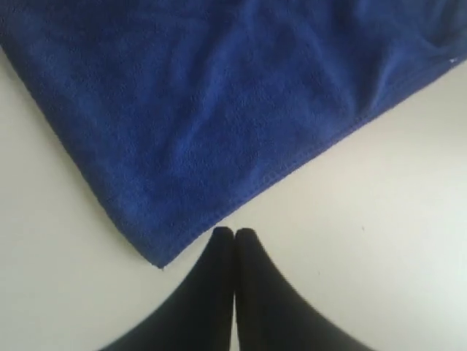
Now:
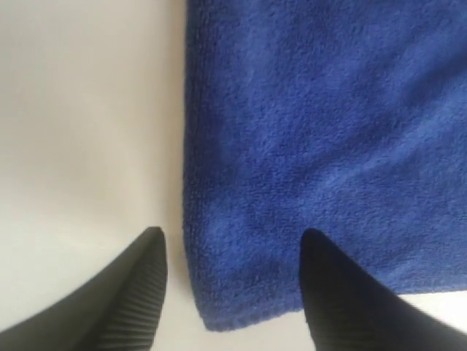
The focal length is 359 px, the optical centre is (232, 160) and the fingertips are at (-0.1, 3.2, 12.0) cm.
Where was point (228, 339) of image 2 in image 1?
[174, 267]
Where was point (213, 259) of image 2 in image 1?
[137, 227]
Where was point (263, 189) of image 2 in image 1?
[145, 175]
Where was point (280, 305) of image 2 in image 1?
[194, 230]
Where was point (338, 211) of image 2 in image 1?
[197, 162]
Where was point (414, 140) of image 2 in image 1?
[210, 101]
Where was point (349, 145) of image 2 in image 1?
[176, 124]
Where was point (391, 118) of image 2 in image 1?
[188, 97]
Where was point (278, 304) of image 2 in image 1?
[192, 231]
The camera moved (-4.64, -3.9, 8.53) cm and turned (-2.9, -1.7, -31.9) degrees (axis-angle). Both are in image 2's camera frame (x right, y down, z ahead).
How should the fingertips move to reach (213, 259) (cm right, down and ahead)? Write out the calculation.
Same point in image 1: (137, 227)
Lens distortion: small
Corrected for the turn = (137, 227) rotated by (2.9, 1.7, 31.9) degrees = (132, 152)
Shift in y = 152 - 259 = -107 px
Pixels from centre = 152 - 160 = -8 px
Depth = (focal length · move down - pixels from centre · move ahead) / shift = (359 · (-3.9) - (-8) · 8.53) / (-107) = (-1400.1 - (-68.24)) / (-107) = -1331.86 / (-107) = 12.4 cm
Right of the camera = (x - centre x) · depth / focal length = (213 - 232) · 12.4 / 359 = -0.7 cm
Down from the camera = (y - centre y) · depth / focal length = (259 - 160) · 12.4 / 359 = 3.4 cm
From the fingertips = (right, down, depth) - fingertips = (-0.7, 3.4, 12.4) - (-0.1, 3.2, 12.0) = (-0.6, 0.2, 0.4) cm
Between the fingers? yes
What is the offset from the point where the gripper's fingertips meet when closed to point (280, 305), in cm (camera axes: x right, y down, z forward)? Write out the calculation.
Same point in image 1: (194, 230)
Lens distortion: small
Corrected for the turn = (194, 230) rotated by (2.9, 1.7, 31.9) degrees = (178, 185)
Shift in y = 185 - 305 = -120 px
Pixels from centre = 185 - 160 = 25 px
Depth = (focal length · move down - pixels from centre · move ahead) / shift = (359 · (-3.9) - 25 · 8.53) / (-120) = (-1400.1 - 213.25) / (-120) = -1613.35 / (-120) = 13.4 cm
Right of the camera = (x - centre x) · depth / focal length = (280 - 232) · 13.4 / 359 = 1.8 cm
Down from the camera = (y - centre y) · depth / focal length = (305 - 160) · 13.4 / 359 = 5.4 cm
From the fingertips = (right, down, depth) - fingertips = (1.8, 5.4, 13.4) - (-0.1, 3.2, 12.0) = (1.9, 2.2, 1.4) cm
Between the fingers? no
